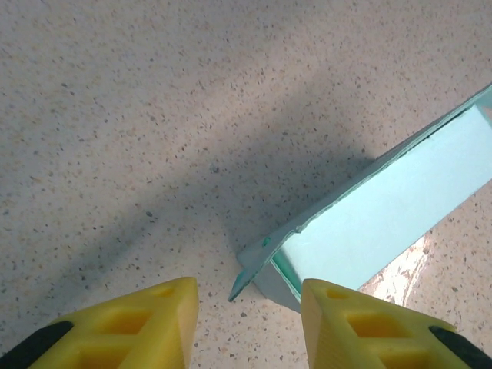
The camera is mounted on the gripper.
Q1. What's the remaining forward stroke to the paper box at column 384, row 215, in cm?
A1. 5.7 centimetres along the approach axis.

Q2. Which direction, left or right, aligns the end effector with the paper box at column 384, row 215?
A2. Looks like right.

